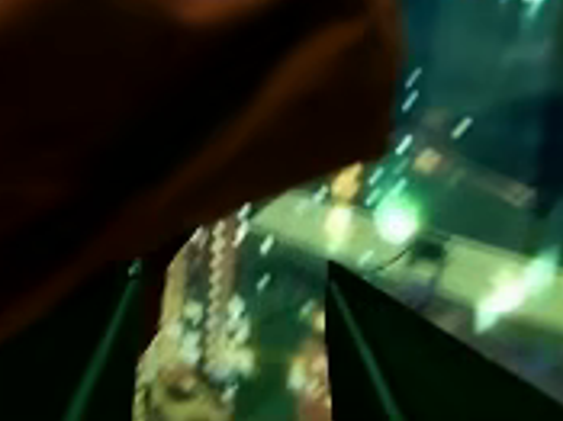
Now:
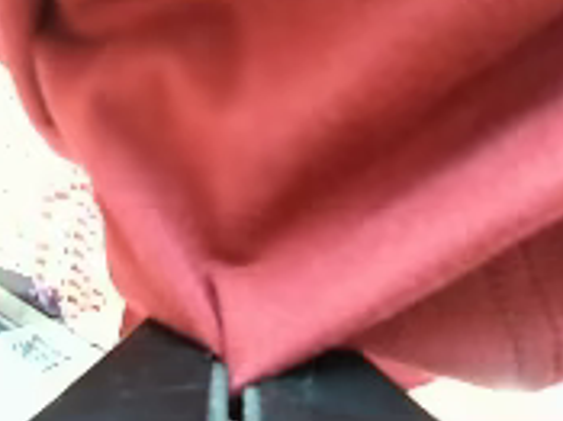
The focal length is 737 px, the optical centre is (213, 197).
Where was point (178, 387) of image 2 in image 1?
on the gripper
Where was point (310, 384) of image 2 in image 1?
on the gripper
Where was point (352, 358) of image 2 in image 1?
on the gripper
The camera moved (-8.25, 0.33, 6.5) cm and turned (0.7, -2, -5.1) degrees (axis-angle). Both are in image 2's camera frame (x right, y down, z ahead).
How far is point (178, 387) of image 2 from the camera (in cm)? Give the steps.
Match in image 1: it moves with the camera, so can't triangulate
Depth ≈ 10.5 cm
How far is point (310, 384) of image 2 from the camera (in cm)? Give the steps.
Match in image 1: it moves with the camera, so can't triangulate
Depth ≈ 10.4 cm
